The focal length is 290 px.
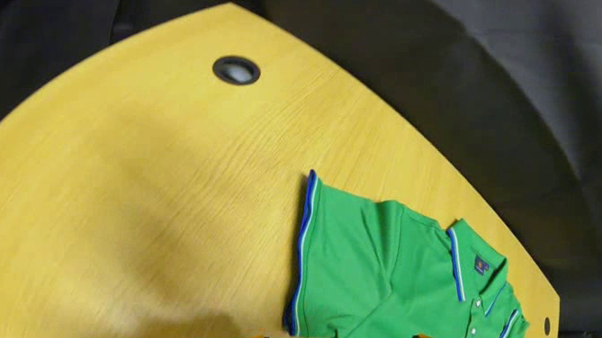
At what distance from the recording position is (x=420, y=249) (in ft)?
0.92

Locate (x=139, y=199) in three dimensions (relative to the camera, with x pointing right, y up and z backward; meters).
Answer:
(-0.119, -0.018, -0.187)

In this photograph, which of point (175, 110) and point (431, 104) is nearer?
point (175, 110)

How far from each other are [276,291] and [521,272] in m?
0.46

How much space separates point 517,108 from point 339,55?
24.5cm

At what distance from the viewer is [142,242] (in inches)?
6.77

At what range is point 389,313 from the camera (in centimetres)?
22.1

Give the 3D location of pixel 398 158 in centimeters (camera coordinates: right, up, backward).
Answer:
(11.9, 1.7, -34.4)

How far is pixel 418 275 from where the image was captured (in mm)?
259

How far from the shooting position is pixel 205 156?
0.23m

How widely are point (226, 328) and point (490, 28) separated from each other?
415mm

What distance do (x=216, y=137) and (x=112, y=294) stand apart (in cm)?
16.3

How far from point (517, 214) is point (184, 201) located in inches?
20.16

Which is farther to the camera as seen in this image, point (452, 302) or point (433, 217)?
point (433, 217)

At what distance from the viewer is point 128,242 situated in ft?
0.55

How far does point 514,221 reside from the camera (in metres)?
0.42

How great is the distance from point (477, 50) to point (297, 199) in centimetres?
28.3

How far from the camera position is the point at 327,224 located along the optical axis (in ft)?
0.80

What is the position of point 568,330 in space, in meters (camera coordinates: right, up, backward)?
(0.764, -0.481, -0.422)

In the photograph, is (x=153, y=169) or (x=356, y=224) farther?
(x=356, y=224)

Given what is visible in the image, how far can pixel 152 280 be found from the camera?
161mm

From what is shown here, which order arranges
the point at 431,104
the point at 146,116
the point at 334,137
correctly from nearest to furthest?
the point at 146,116 → the point at 334,137 → the point at 431,104

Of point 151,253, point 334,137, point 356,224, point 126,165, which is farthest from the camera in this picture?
point 334,137
